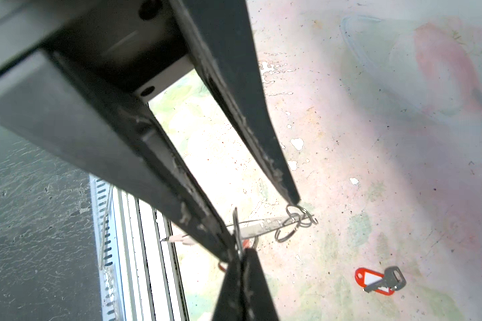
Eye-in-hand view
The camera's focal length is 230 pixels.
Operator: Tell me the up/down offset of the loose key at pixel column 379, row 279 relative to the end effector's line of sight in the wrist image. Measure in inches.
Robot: 8.5 down
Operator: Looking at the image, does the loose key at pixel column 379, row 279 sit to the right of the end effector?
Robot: yep
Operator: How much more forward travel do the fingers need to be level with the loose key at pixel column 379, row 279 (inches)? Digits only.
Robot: 4.9
